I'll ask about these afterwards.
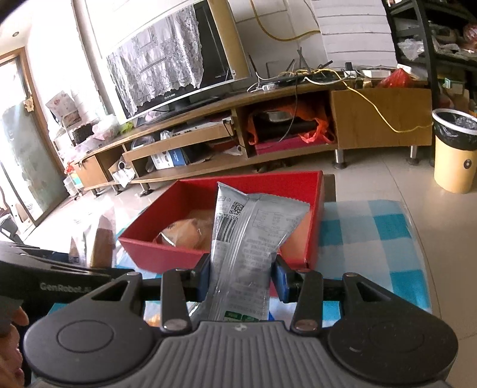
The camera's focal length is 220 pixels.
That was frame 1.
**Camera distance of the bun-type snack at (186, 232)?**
Roughly 33.1 cm

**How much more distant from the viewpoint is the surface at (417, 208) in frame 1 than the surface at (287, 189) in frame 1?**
Roughly 24.0 cm

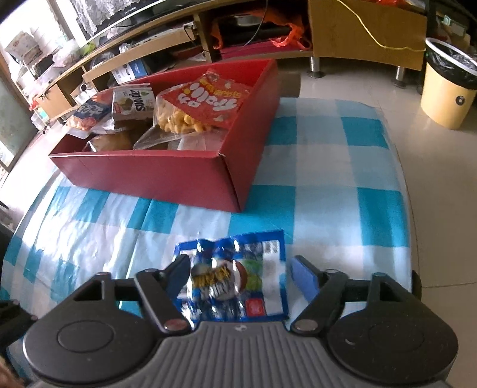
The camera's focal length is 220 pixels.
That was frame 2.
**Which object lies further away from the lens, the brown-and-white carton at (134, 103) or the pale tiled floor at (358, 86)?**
The pale tiled floor

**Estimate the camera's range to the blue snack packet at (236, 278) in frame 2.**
Roughly 13.3 cm

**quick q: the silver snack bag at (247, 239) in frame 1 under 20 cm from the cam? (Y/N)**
Y

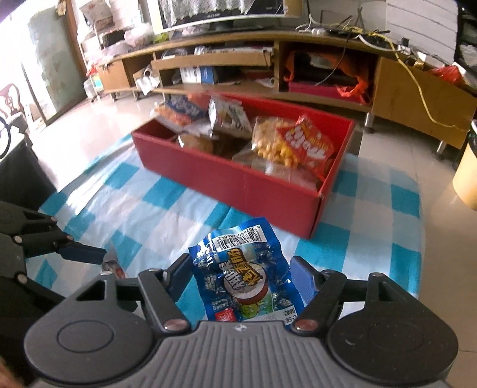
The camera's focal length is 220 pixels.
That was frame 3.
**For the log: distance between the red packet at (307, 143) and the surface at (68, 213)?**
Roughly 38.7 cm

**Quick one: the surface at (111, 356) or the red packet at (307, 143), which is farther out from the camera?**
The red packet at (307, 143)

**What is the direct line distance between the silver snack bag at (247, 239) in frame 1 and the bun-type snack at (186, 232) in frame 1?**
Roughly 21.8 cm

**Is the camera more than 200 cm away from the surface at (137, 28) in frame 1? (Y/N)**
N

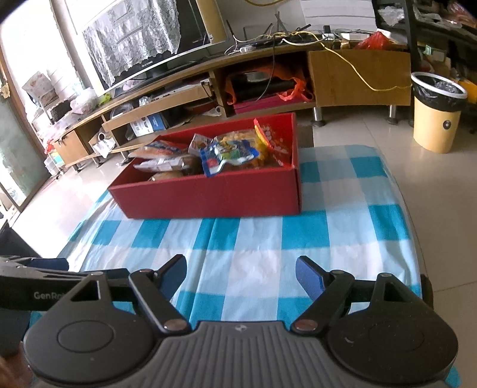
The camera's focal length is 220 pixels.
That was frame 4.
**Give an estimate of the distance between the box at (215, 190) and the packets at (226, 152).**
Roughly 5.0 cm

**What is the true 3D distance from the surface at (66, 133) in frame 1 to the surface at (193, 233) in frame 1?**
Roughly 197.9 cm

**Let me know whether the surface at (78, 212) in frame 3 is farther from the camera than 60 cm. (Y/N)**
N

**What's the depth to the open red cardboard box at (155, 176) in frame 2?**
Roughly 18.2 cm

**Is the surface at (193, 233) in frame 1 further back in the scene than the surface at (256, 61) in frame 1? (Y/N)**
N

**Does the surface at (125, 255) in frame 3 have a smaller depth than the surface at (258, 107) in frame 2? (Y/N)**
N

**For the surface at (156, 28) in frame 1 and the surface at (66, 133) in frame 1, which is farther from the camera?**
The surface at (66, 133) in frame 1

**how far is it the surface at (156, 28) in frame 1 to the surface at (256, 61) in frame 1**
Roughly 58.2 cm

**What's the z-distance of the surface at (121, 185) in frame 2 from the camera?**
Roughly 22.2 cm

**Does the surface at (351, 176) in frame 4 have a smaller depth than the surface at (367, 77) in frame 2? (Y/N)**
Y

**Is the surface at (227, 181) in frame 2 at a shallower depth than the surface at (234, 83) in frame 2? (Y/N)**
Y

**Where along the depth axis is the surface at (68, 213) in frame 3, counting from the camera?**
Roughly 30.0 cm

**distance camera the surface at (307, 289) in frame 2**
Roughly 10.5 cm

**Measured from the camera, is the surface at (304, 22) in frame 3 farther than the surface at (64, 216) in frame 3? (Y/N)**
Y

